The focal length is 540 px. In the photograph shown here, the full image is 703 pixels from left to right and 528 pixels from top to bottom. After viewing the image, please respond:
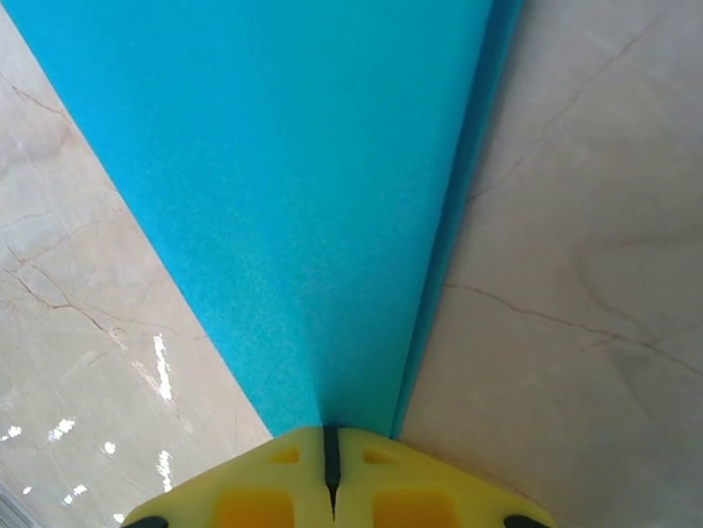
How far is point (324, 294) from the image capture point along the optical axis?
3.13 inches

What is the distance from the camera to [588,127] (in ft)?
0.172

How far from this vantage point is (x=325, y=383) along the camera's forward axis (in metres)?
0.088

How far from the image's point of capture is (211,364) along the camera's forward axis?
105mm

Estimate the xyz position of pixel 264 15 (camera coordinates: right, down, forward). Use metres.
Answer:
(-0.011, -0.030, 0.064)

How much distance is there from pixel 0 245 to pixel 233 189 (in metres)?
0.090

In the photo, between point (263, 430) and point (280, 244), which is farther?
point (263, 430)

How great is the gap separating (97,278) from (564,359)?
9.4 cm

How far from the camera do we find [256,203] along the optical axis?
0.258 ft

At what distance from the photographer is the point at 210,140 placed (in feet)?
0.255

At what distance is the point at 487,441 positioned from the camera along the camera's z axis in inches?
3.00

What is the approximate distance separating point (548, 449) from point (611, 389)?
0.044 feet

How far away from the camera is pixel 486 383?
0.236ft

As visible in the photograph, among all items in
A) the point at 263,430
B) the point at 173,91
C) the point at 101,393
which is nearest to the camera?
the point at 173,91

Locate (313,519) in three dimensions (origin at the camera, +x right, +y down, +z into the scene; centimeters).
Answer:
(-0.5, 3.0, 6.3)

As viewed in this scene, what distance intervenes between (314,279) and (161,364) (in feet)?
0.178

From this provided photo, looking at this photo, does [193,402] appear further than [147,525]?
Yes
